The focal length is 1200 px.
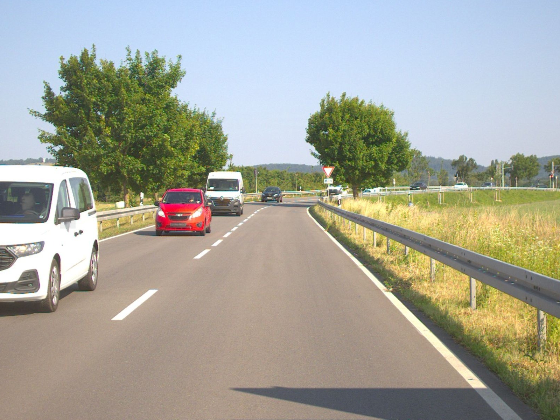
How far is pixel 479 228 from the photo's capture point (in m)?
27.9

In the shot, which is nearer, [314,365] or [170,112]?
[314,365]

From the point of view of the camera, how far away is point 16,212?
17020 millimetres

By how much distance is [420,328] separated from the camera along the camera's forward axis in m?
13.0

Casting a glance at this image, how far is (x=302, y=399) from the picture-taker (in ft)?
28.7

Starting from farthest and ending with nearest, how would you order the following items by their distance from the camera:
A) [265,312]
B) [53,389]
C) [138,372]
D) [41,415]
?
[265,312]
[138,372]
[53,389]
[41,415]

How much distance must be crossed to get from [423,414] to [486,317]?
5.71m

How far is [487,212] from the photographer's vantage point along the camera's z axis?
1178 inches

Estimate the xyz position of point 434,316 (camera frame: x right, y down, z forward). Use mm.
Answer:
(1819, 1243, 14089)

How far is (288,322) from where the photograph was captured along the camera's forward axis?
13690 millimetres

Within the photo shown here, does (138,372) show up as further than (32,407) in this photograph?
Yes

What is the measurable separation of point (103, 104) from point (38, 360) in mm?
57112

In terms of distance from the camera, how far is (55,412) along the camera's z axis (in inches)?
323

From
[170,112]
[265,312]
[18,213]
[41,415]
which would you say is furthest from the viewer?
[170,112]

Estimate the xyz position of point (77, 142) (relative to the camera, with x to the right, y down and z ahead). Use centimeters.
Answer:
(-1153, -382, 6824)

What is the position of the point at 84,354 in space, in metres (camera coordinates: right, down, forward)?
(-1.79, 1.31, 10.97)

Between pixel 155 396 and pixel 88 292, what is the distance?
858 centimetres

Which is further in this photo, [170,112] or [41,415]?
[170,112]

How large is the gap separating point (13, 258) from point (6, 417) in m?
6.85

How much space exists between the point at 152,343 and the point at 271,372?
2080 millimetres

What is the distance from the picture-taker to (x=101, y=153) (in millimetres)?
66927

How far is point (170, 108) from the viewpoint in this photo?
69.0 metres

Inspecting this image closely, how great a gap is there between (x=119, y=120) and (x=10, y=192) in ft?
183
